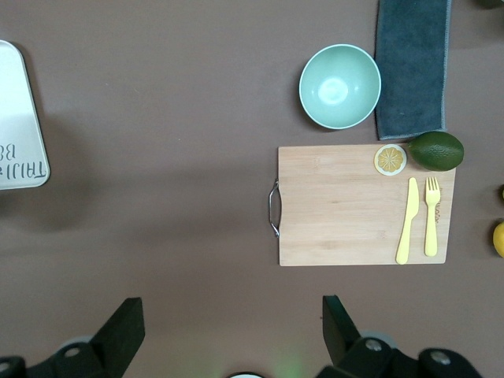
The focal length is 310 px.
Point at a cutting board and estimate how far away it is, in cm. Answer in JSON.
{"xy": [343, 210], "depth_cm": 58.2}
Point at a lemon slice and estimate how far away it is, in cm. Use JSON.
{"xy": [390, 157], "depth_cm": 55.5}
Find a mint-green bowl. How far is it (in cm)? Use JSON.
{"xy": [340, 83], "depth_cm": 53.4}
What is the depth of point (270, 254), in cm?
61.2
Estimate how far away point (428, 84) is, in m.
0.536
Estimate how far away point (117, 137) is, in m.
0.572
